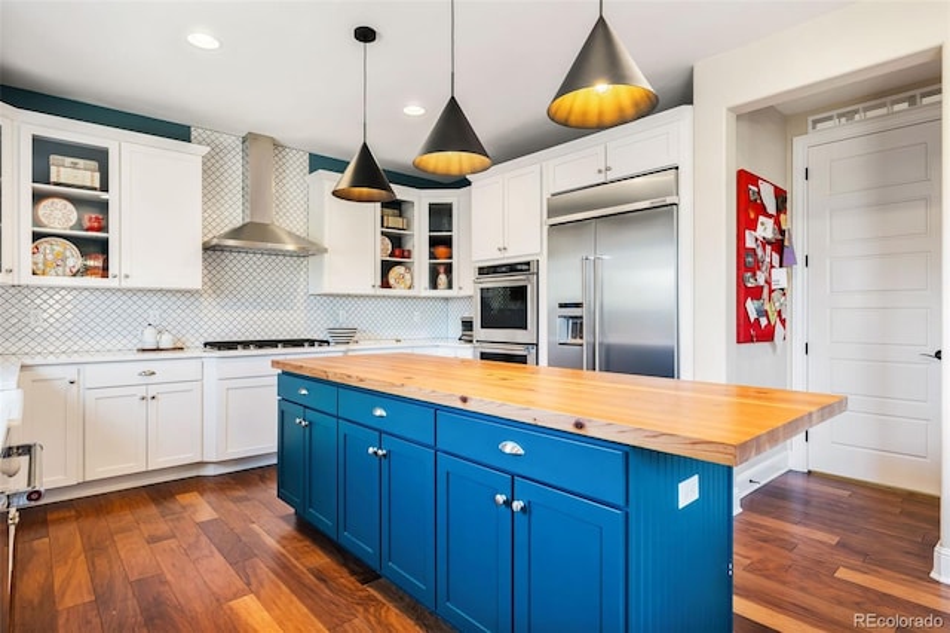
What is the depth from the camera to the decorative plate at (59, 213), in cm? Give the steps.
Edge pixels: (34, 213), (77, 213)
Real size across the view ≈ 28.7 cm
Size in the image = 77 - 34 = 43 px
Focal length ≈ 520 px
Distance = focal length × real size / size in the image = 520 × 28.7 / 43 = 347.1 cm
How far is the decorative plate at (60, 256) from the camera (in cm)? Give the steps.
Edge pixels: (31, 258), (82, 258)
Real size across the view ≈ 34.2 cm
Size in the image = 82 - 31 = 51 px
Distance = focal length × real size / size in the image = 520 × 34.2 / 51 = 348.7 cm
